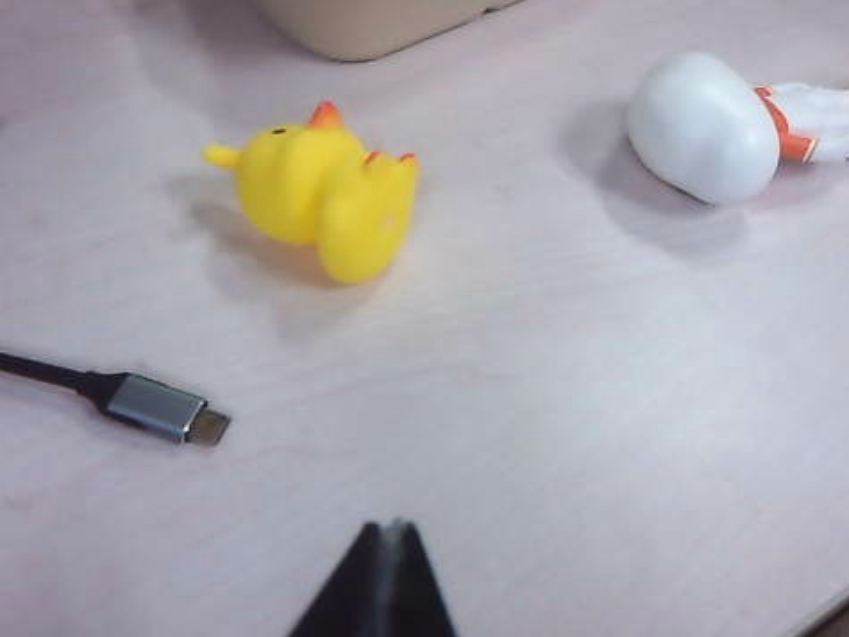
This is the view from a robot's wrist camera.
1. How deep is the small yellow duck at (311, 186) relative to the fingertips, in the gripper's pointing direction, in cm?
12.7 cm
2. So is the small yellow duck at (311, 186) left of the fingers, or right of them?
left
